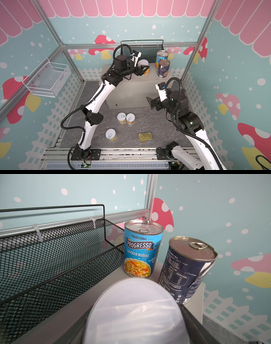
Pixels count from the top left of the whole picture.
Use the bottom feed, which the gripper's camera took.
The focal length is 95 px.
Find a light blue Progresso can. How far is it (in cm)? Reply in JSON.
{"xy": [143, 250], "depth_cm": 18.9}
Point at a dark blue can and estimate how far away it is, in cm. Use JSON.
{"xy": [186, 268], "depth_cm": 14.4}
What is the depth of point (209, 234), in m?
0.433
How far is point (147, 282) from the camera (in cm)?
8.8
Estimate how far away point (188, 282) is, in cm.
15.4
